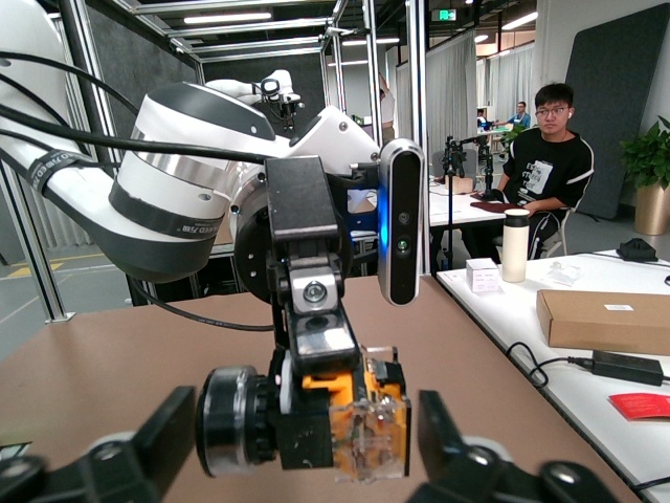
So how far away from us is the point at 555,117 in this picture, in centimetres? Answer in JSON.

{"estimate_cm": 240.9}

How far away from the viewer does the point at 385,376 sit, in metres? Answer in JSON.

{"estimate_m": 0.189}

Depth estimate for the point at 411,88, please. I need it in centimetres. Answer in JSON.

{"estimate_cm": 116.0}

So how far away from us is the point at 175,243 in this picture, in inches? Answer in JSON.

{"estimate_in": 12.5}

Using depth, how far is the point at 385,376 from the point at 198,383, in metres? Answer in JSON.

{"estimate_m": 0.772}

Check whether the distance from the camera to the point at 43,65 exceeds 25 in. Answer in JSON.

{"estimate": false}

